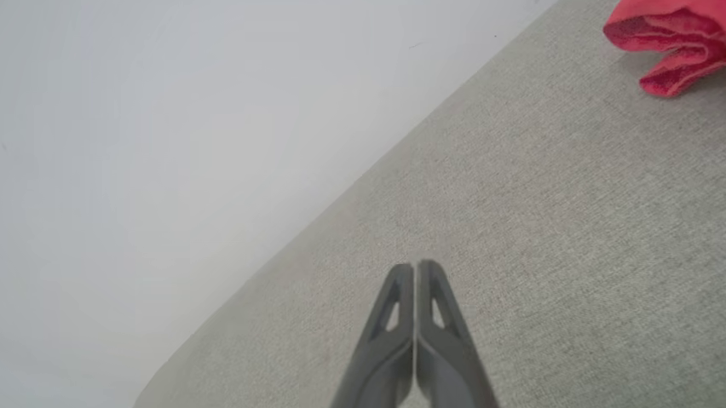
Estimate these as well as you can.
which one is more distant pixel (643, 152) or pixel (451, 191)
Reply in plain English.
It's pixel (451, 191).
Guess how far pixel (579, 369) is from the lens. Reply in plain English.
The camera is 15.6 centimeters from pixel (579, 369).
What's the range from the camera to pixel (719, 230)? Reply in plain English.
Close to 14.1 centimeters.
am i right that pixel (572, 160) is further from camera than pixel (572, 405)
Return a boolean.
True
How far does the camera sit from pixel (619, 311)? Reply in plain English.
Pixel (619, 311) sits about 15.4 centimeters away.
